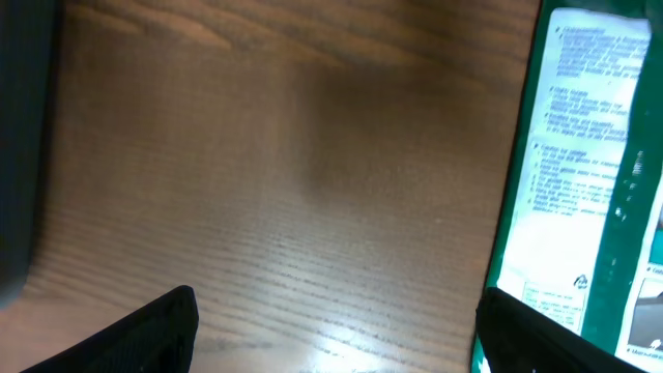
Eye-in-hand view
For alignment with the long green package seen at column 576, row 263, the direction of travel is right.
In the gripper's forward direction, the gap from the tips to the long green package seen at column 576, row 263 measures 3.2 in.
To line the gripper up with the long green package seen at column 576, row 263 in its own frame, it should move 5.5 in to the right and 2.0 in down.
